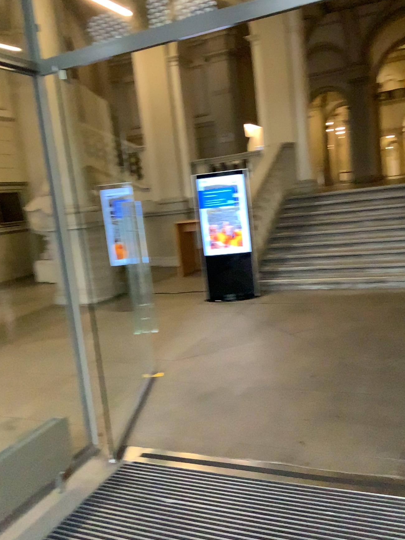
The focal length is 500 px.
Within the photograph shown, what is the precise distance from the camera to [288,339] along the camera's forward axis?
4857 mm

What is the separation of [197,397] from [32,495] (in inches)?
57.2

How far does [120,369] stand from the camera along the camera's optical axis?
179 inches

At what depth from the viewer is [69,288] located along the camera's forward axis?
297 cm

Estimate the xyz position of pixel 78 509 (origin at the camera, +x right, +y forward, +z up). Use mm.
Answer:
(-624, 2527, -1211)

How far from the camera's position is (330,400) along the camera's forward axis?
343 centimetres

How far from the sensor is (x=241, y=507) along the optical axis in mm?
2386

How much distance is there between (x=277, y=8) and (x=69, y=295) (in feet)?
6.23

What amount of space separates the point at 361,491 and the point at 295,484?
12.5 inches

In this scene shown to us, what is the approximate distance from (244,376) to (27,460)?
6.53 feet

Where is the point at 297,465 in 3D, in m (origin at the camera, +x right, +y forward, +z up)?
(0.52, 2.69, -1.06)

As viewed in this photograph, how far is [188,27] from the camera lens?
2.44 meters

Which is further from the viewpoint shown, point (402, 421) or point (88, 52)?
point (402, 421)

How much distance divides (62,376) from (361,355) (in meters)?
2.64

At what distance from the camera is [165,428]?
3.31 meters

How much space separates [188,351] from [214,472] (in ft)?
7.30

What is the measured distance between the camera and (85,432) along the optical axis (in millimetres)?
3199

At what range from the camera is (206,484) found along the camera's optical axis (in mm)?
2614

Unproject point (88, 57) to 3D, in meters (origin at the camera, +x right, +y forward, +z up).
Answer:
(-0.62, 2.70, 1.16)
